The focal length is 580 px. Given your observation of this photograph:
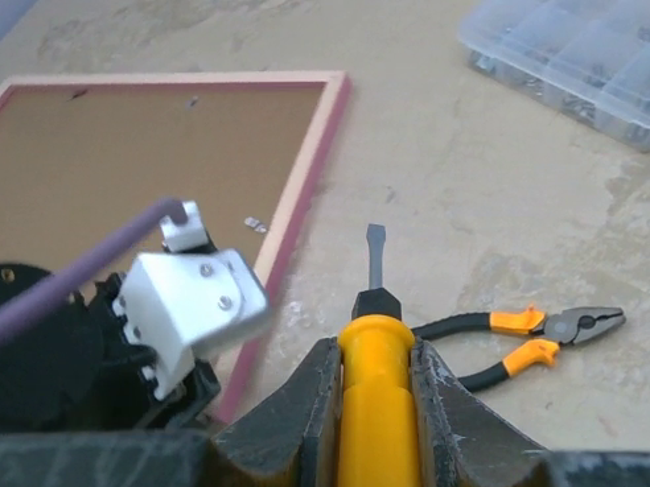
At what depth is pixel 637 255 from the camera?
1.242ft

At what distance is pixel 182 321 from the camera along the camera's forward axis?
0.861 feet

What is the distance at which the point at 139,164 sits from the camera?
58.1 centimetres

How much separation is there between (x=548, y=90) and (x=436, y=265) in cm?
17.7

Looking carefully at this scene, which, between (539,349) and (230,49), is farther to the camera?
(230,49)

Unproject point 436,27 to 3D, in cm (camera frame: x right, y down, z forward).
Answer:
(11.3, -21.8, 57.2)

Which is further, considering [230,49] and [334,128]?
[230,49]

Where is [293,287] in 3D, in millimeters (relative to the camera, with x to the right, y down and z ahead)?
(-23, 34, 455)

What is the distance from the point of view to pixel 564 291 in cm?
38.2

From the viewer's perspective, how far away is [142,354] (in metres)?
0.283

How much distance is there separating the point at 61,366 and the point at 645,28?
473 mm

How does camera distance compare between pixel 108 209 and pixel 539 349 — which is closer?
pixel 539 349

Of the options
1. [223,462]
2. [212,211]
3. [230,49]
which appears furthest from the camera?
[230,49]

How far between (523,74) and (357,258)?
210mm

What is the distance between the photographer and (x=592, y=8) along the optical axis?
0.469 meters

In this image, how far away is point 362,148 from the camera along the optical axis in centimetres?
51.3

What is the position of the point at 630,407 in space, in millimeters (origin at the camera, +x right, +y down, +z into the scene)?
(186, 100, 329)

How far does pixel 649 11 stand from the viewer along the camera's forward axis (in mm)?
448

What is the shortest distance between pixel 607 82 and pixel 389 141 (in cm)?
18.4

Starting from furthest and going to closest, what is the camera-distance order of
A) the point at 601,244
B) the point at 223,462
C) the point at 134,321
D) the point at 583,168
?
the point at 583,168 → the point at 601,244 → the point at 134,321 → the point at 223,462

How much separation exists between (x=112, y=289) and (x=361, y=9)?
0.446m

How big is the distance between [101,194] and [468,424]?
546 millimetres

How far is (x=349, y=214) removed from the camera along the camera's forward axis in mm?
476
